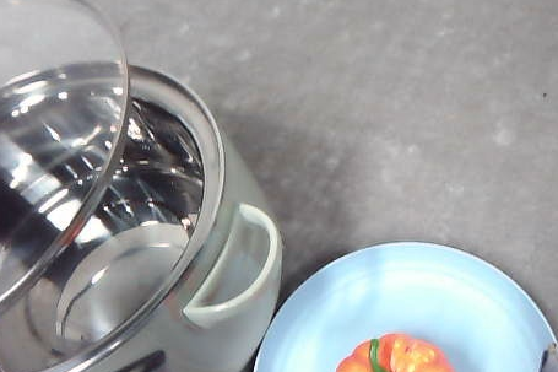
the plate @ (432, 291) horizontal side vs hand = Right
side offset from the fingertips to the lid @ (17, 171) = 236 mm to the left
end effector approach distance the lid @ (17, 171) = 270 mm
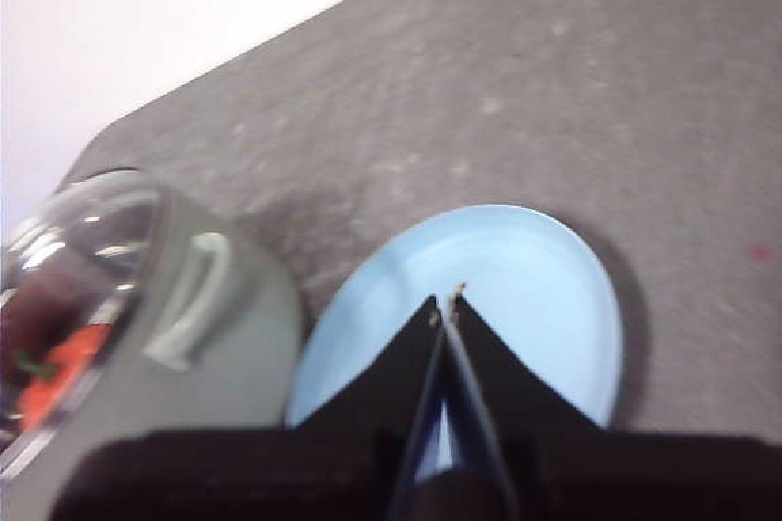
the blue plate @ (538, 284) horizontal side vs hand = Right
side offset from the fingertips to the lid = 262 mm to the left
end effector approach distance the lid = 276 mm
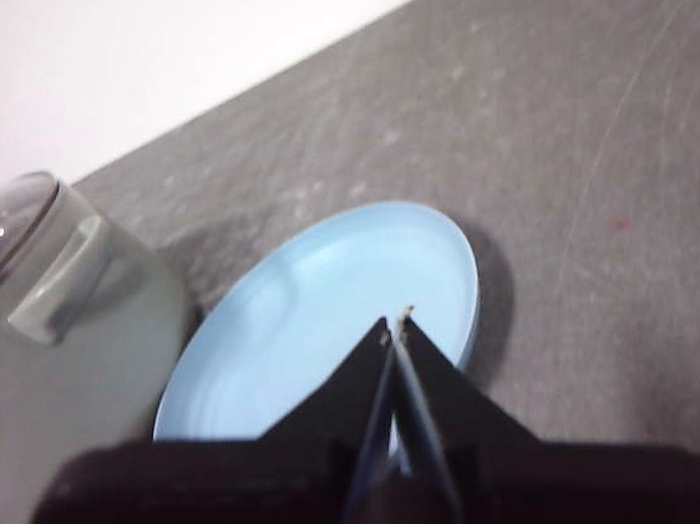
the lid @ (20, 203) horizontal side vs hand = Left
side offset from the fingertips to the blue plate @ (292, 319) = 65 mm to the left
end effector approach distance the blue plate = 197 mm
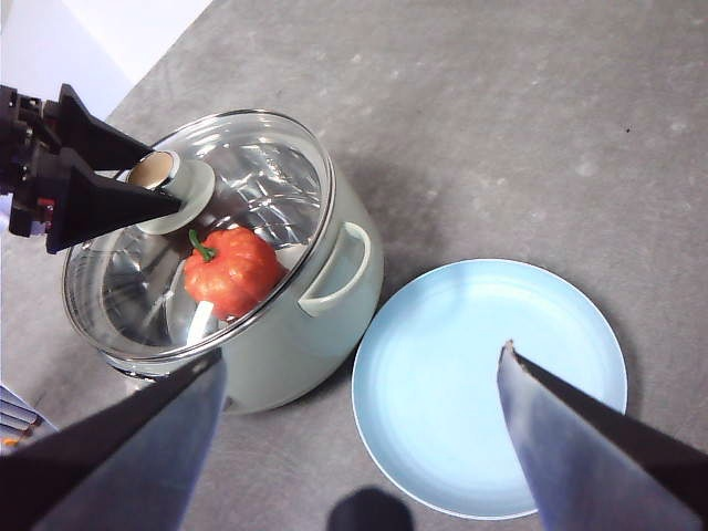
the blue plate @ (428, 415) horizontal side vs hand = Right
side offset from the fingertips to the lid @ (128, 303) = 197 mm to the left
end effector approach distance the lid @ (128, 303) = 268 mm
